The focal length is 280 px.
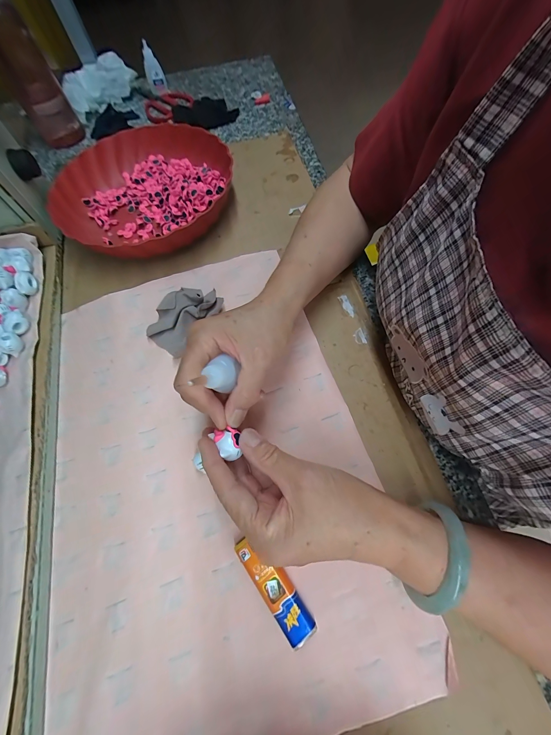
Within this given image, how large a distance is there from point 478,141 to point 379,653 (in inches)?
13.51

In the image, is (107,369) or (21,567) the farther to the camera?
(107,369)

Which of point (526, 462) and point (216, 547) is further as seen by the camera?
point (216, 547)

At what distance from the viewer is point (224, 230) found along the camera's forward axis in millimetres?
388

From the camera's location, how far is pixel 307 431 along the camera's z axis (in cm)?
27.1

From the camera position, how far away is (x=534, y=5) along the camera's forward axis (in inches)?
5.21

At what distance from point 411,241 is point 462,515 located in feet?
0.769

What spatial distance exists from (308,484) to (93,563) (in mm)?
211

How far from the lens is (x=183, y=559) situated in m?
0.237

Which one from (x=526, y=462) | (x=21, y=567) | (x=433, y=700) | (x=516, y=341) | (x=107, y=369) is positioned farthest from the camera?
(x=107, y=369)

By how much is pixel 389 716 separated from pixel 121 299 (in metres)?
0.452

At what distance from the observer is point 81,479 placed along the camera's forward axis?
0.878ft

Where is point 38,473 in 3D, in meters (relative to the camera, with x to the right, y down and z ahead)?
(-0.219, 0.098, 0.259)

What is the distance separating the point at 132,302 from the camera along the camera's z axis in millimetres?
350

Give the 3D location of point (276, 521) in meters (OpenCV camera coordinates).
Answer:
(0.001, 0.091, 0.166)

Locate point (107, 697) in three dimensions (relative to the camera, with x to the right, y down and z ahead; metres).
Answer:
(-0.123, 0.242, 0.205)

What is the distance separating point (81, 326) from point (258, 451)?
11.42 inches

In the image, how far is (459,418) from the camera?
19.4 centimetres

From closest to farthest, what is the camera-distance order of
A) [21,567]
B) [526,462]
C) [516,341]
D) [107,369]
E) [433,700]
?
[516,341] → [526,462] → [433,700] → [21,567] → [107,369]

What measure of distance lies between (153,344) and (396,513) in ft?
0.945

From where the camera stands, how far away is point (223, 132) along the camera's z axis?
0.511 m

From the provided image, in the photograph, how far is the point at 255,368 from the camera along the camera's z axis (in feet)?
0.687

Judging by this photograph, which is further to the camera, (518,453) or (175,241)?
(175,241)
